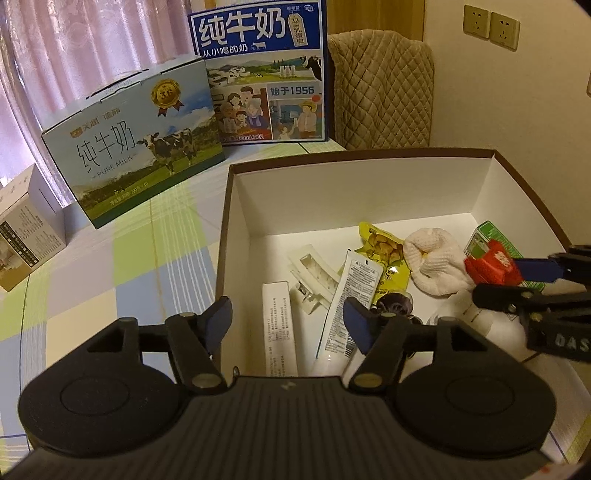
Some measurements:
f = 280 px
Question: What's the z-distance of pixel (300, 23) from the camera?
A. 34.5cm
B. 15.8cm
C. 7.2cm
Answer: A

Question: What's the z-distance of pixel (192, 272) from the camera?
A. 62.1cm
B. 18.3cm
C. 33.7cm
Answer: C

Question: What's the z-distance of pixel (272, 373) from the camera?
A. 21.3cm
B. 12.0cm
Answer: A

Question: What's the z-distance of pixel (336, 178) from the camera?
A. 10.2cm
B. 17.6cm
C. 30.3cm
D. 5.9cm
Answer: C

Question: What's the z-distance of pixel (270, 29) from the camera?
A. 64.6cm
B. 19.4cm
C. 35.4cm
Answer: C

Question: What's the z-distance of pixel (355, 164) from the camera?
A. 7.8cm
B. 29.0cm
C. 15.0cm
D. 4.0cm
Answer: B

